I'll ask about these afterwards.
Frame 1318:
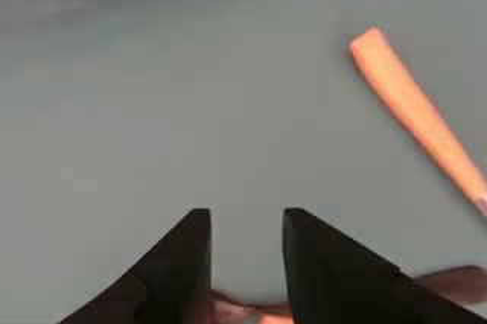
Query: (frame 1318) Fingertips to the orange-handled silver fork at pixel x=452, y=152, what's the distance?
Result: It measures 20.1 cm.
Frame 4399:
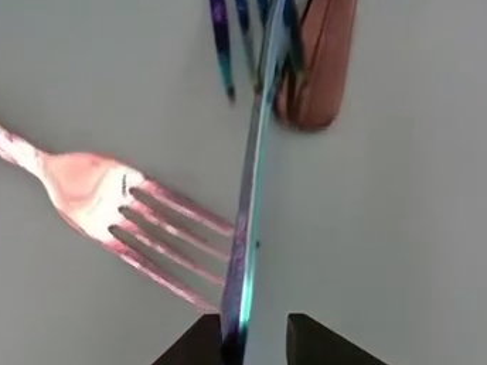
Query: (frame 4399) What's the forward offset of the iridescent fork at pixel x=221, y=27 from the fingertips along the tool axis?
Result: Around 5.3 cm to go.
